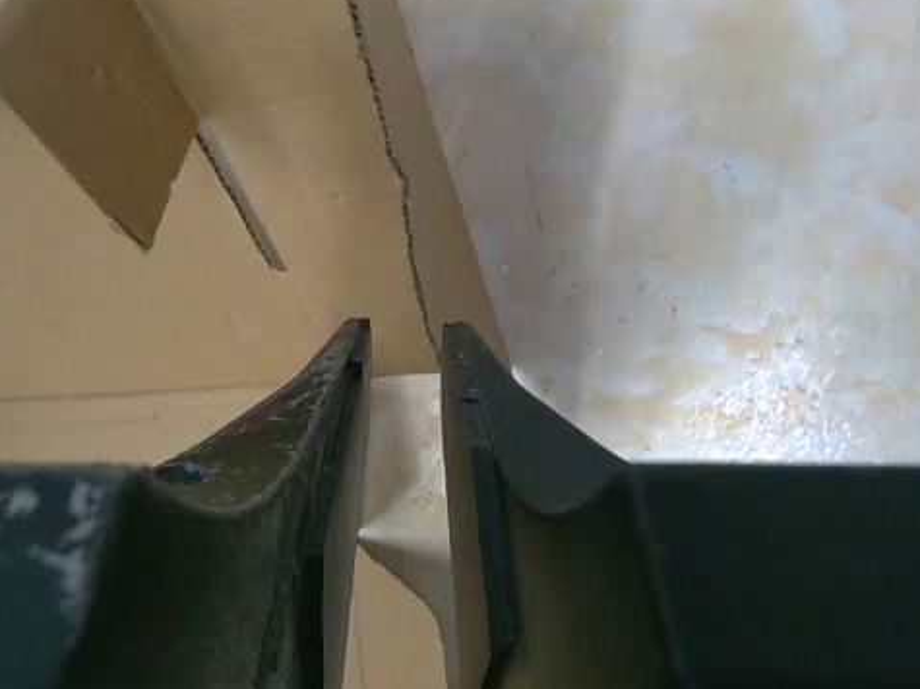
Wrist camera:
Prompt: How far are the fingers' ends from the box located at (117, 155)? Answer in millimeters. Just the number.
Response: 80

